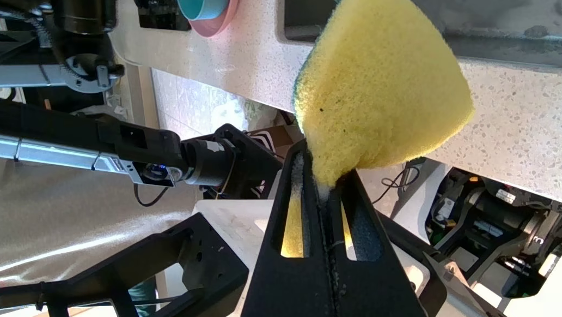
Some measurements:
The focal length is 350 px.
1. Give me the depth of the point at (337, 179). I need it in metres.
0.116
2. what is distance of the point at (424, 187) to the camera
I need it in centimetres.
111.4
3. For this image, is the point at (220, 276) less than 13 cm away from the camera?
no
